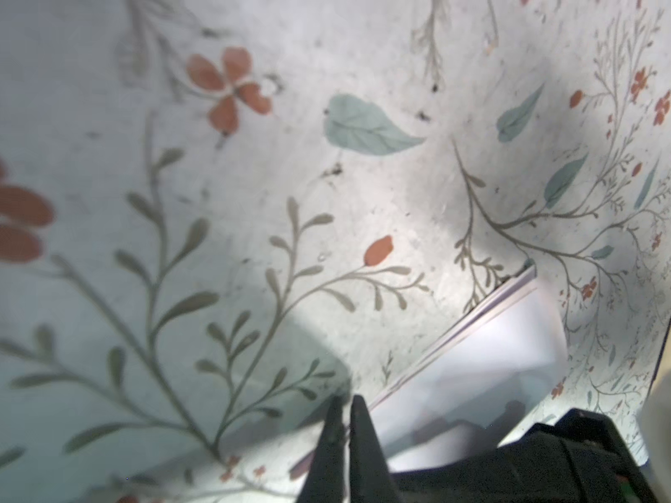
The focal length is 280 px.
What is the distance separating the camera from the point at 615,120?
12.4cm

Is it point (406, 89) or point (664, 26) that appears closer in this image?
point (406, 89)

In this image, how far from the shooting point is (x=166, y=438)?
7.5 centimetres

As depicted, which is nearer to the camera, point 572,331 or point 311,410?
point 311,410

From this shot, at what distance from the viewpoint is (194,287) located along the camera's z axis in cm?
6.7

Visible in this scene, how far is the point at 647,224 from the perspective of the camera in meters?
0.178

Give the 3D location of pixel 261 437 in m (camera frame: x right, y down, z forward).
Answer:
(-0.023, 0.054, 0.089)

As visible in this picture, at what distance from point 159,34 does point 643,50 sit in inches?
7.25

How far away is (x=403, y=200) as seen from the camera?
0.085 meters

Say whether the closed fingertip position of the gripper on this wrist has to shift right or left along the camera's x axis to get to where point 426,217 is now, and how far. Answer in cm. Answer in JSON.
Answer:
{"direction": "right", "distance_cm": 2.7}

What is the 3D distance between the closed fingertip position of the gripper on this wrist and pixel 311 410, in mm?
11

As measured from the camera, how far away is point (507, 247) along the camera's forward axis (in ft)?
0.381

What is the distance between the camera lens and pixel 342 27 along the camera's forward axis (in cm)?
6.4

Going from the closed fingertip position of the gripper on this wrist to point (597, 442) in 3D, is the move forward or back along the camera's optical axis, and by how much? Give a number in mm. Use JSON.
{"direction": "forward", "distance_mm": 21}

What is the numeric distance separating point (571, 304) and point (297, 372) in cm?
16.8

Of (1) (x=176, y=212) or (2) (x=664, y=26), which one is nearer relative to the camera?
(1) (x=176, y=212)

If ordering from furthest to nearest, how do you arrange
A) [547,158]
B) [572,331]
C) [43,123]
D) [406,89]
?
[572,331]
[547,158]
[406,89]
[43,123]

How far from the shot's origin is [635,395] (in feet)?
1.022

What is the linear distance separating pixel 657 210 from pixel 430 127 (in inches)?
8.25

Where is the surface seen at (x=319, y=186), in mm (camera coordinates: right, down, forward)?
(-4, -15, 73)

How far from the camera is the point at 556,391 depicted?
0.632 feet

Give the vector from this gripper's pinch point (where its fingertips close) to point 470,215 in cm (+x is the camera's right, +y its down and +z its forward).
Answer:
(4.6, -6.3, 0.6)

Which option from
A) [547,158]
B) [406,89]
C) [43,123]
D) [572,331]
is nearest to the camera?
[43,123]

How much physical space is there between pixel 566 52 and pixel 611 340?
0.736 feet

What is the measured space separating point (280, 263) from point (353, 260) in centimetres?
2.2

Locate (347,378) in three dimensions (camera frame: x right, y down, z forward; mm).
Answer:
(4, 41, 98)

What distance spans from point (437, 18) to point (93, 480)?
138mm
